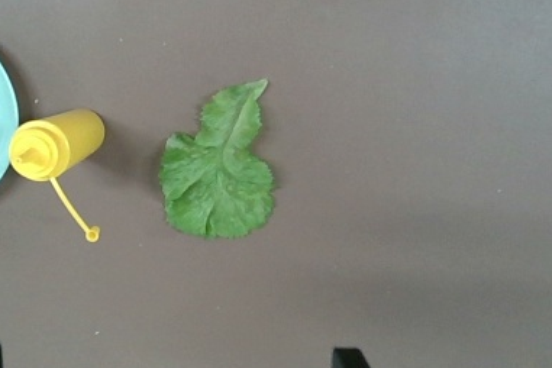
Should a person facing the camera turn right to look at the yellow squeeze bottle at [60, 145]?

Yes

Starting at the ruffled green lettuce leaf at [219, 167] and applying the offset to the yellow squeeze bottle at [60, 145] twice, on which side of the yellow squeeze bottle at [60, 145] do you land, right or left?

Left

